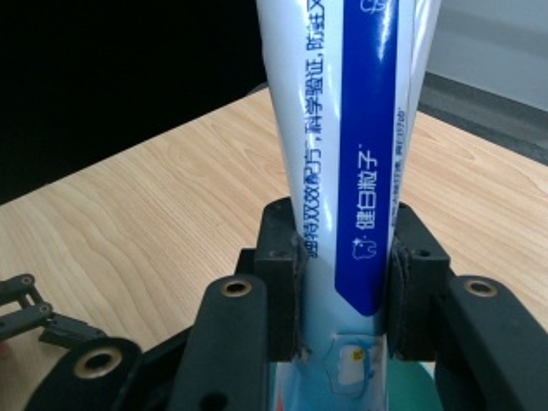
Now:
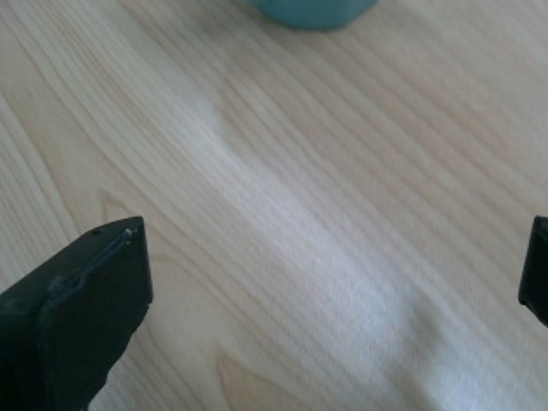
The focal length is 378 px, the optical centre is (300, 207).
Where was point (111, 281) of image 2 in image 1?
on the gripper
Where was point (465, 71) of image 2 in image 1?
out of view
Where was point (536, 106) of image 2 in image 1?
out of view
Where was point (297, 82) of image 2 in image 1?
out of view
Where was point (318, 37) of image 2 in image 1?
out of view
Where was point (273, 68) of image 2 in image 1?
out of view
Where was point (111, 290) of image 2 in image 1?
on the gripper
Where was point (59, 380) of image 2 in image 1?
on the gripper
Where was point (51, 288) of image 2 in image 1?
on the gripper
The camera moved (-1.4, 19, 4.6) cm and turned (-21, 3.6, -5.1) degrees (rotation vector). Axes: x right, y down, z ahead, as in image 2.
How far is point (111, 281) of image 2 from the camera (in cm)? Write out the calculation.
Same point in image 1: it moves with the camera, so can't triangulate
Depth ≈ 7.2 cm
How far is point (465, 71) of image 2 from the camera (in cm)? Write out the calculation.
Same point in image 1: out of view, so can't triangulate
Depth ≈ 17.4 cm
